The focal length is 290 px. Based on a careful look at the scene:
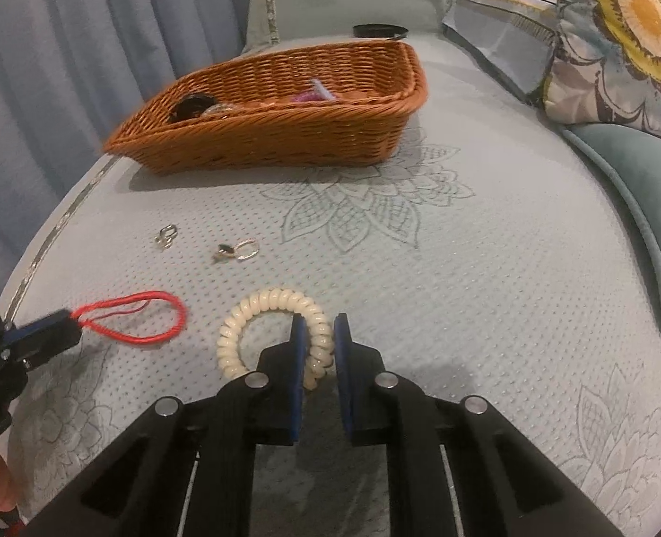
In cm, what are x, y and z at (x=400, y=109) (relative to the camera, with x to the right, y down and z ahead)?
(4.0, -8.7, 14.1)

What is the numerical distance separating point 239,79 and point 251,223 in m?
0.239

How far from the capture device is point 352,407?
75mm

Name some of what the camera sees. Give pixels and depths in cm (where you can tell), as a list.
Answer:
- clasp (167, 234): 19.3 cm
- earring (239, 250): 17.3 cm
- cream spiral bracelet (242, 319)
- orange wicker basket (274, 136): 18.1 cm
- black band (378, 30)

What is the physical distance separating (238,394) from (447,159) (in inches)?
8.55

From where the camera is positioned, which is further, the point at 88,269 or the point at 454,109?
the point at 454,109

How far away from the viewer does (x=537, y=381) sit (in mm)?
106

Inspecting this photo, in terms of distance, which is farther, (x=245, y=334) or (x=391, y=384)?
(x=245, y=334)

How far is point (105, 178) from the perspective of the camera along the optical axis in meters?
0.291

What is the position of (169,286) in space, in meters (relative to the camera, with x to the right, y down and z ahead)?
(-0.101, 0.012, 0.163)

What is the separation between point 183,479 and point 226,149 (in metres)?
0.213

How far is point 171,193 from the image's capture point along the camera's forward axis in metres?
0.225

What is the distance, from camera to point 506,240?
0.156m

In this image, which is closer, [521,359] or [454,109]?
[521,359]

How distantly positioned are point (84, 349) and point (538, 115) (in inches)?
21.58

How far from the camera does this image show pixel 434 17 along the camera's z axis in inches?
26.64

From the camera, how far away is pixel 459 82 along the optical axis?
340 mm

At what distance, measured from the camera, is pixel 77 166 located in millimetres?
410
